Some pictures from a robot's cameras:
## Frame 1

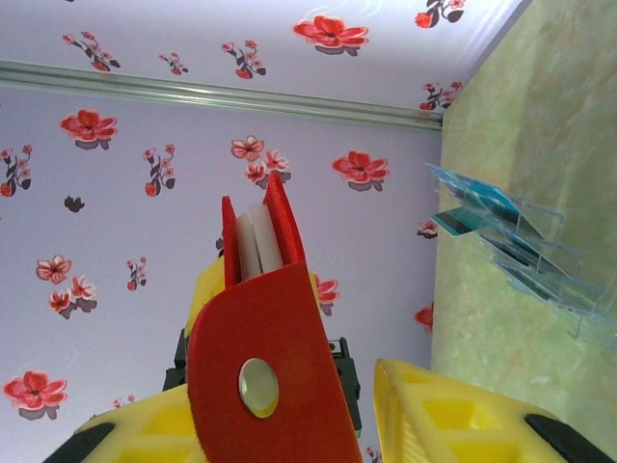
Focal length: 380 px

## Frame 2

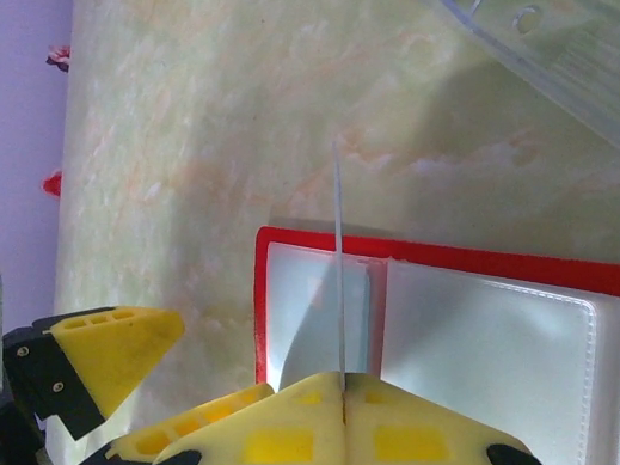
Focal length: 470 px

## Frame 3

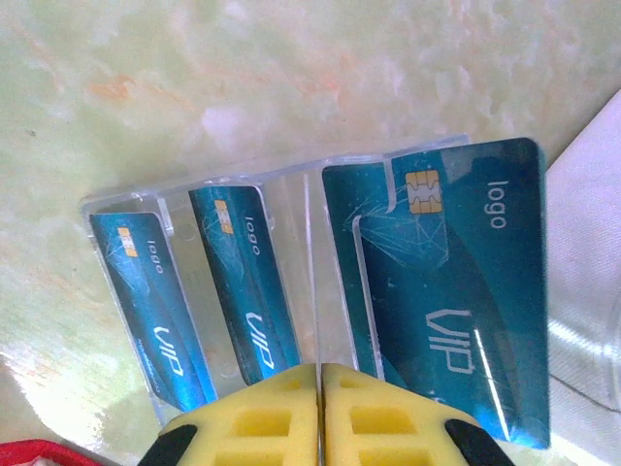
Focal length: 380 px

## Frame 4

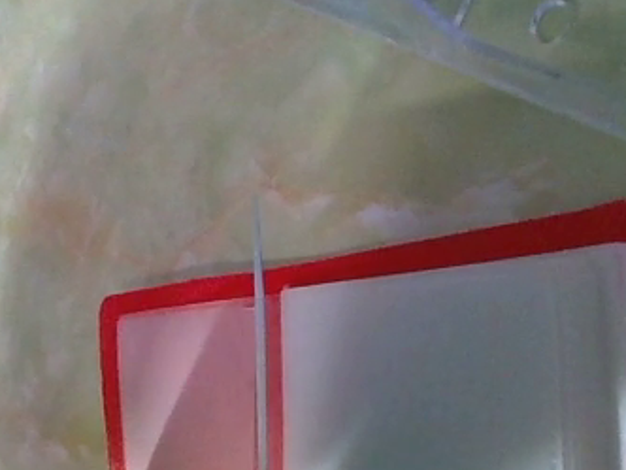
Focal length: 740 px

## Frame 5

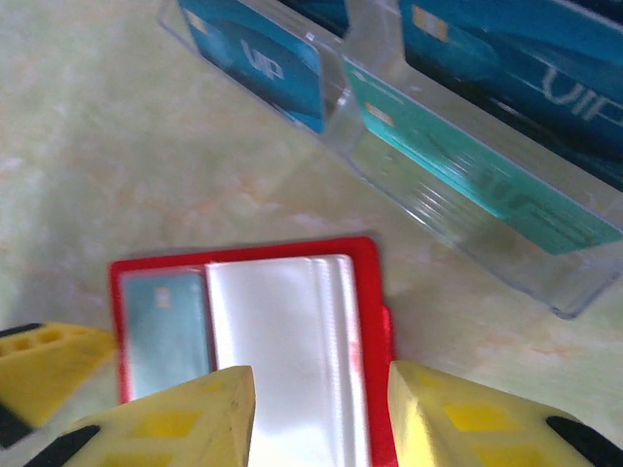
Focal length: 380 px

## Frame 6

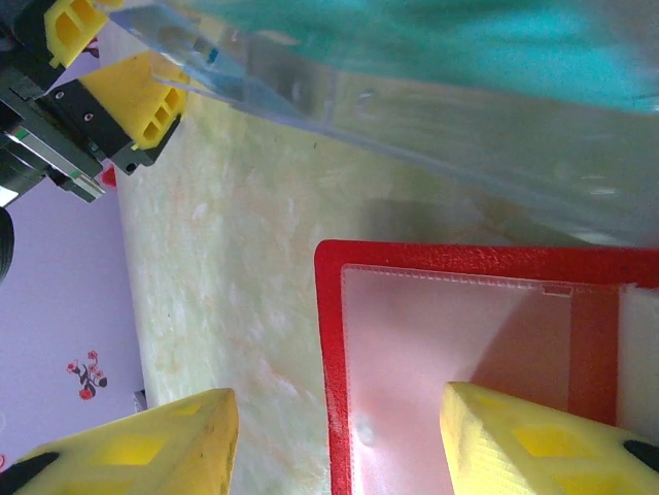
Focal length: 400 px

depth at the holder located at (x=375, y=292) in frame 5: 16.1 centimeters
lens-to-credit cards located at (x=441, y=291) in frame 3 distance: 9.9 centimeters
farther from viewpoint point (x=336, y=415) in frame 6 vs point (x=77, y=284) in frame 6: point (x=77, y=284) in frame 6
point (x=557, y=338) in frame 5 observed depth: 13.7 centimeters
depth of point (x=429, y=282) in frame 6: 9.2 centimeters
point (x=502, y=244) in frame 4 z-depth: 12.2 centimeters
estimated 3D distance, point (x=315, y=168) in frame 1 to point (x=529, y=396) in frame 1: 55.4 centimeters
